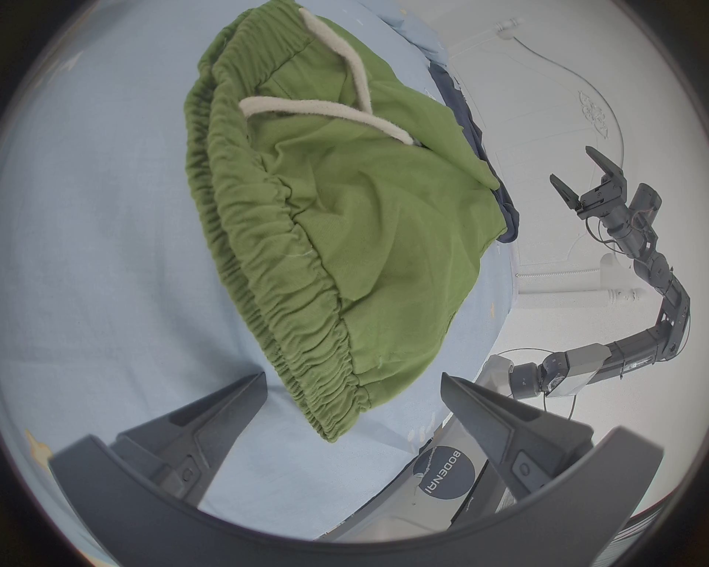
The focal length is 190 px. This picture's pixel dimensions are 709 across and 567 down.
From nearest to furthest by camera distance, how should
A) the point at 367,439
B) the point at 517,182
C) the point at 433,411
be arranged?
the point at 367,439 < the point at 433,411 < the point at 517,182

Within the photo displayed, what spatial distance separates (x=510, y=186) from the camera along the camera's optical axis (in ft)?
1.950

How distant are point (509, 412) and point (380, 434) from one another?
114mm

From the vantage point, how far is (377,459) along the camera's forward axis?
123mm

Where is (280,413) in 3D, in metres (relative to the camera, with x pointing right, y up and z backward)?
(-0.037, -0.065, -0.081)

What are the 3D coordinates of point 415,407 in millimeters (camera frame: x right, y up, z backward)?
(58, -118, -159)

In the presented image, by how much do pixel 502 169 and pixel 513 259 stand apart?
38.1 centimetres

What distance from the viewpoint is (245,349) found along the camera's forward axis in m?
0.075

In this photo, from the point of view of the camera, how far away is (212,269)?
2.71 inches

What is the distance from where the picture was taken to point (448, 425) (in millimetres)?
231

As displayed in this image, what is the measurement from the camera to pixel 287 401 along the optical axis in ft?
0.274

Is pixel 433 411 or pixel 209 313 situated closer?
pixel 209 313

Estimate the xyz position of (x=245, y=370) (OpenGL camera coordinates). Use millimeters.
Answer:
(-49, -39, -74)

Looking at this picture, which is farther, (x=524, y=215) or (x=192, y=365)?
(x=524, y=215)

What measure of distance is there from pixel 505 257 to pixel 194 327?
2.526 ft

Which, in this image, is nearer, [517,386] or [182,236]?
[182,236]

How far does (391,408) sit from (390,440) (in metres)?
0.034

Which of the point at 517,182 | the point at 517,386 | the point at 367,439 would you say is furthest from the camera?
the point at 517,182

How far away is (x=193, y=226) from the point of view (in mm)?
63

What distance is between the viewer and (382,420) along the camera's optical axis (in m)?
0.128

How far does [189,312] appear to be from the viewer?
61 mm

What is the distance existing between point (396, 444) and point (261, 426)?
13.0cm

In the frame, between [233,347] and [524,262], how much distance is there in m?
0.915
